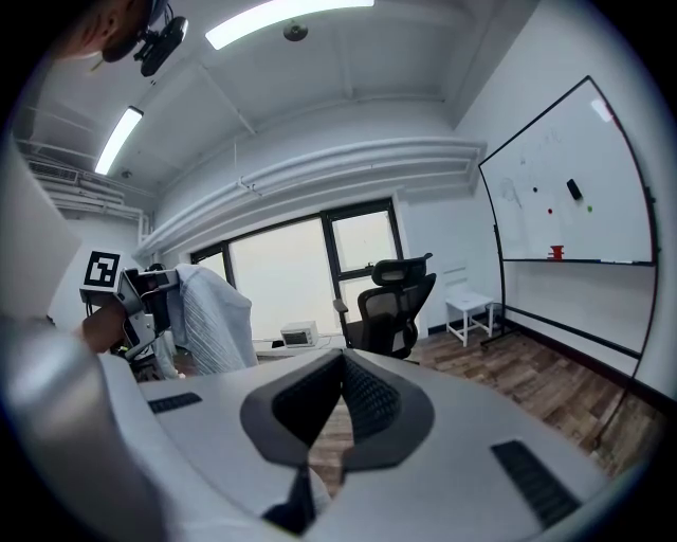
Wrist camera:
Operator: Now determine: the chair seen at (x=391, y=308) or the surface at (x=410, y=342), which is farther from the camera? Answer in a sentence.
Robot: Of the pair the chair seen at (x=391, y=308) and the surface at (x=410, y=342), the one farther out is the surface at (x=410, y=342).
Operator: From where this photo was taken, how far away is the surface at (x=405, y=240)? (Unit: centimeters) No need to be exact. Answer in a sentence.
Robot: The surface at (x=405, y=240) has a depth from the camera of 174cm.
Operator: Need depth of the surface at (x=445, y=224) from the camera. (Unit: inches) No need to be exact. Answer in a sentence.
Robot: The range from the camera to the surface at (x=445, y=224) is 65in.
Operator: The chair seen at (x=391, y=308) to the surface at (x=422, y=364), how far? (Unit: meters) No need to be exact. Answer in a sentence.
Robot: The chair seen at (x=391, y=308) and the surface at (x=422, y=364) sit about 0.93m from each other.
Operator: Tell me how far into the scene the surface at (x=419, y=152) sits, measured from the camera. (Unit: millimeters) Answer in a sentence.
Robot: The distance from the camera to the surface at (x=419, y=152) is 1323mm.
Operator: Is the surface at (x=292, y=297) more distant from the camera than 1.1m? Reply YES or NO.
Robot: YES
